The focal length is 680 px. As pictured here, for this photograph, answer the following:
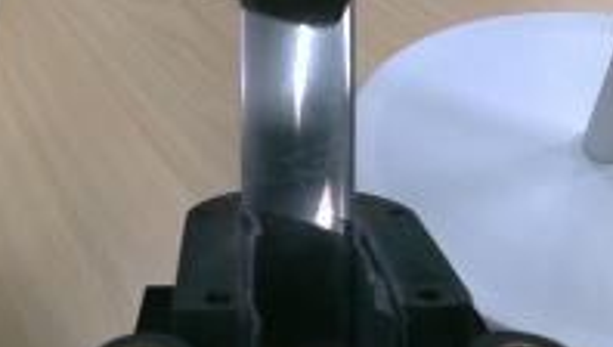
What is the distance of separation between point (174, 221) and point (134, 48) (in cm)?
14.0

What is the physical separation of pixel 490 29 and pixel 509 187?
11.3 cm

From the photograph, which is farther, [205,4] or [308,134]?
[205,4]

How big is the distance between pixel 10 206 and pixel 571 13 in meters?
0.288

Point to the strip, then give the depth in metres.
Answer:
[295,131], 0.090 metres

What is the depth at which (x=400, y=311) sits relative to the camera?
7.2cm

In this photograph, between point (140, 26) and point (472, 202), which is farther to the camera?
point (140, 26)

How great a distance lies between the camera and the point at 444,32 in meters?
0.350

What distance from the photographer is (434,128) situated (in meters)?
0.295

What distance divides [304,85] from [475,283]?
0.162 metres

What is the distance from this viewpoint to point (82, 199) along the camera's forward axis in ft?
0.927

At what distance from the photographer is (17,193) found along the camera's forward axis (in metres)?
0.286

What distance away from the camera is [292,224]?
3.41 inches

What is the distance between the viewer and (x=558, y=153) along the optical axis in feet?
0.928

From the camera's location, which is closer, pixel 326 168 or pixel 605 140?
pixel 326 168

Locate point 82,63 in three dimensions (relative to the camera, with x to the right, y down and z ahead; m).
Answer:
(-0.124, -0.060, 0.363)

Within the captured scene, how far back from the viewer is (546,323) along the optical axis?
0.725ft

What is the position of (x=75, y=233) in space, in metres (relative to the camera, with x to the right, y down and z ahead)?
(-0.095, 0.025, 0.267)
